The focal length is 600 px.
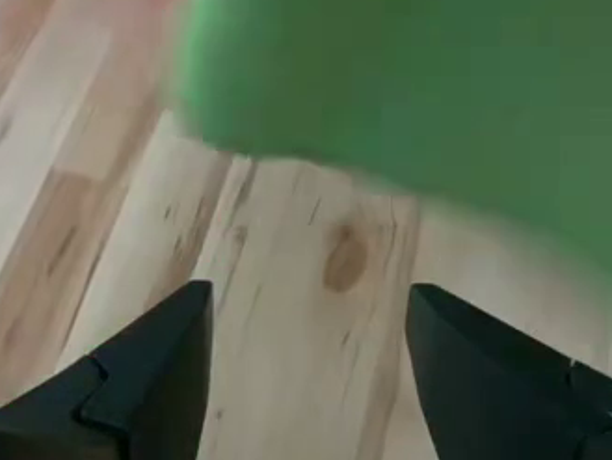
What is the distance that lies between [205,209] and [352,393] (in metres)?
0.090

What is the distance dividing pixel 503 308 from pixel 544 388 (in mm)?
161

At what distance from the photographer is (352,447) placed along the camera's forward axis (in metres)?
0.210

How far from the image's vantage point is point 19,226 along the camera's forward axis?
0.785ft

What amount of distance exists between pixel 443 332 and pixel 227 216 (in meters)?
0.157

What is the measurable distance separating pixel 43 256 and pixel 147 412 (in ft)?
0.634

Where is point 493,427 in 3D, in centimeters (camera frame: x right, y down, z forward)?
(2.4, 2.5, 7.9)

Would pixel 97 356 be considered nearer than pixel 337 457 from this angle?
Yes

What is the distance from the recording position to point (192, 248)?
23.5 cm

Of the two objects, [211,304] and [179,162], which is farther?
[179,162]

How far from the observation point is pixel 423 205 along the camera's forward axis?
23.9cm

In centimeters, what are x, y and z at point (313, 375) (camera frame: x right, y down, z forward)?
(0.2, 5.2, 21.9)

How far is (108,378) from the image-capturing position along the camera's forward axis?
0.067m

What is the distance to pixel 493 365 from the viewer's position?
78 mm

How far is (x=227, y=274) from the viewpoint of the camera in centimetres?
23.1

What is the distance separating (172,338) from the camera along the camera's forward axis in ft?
0.260
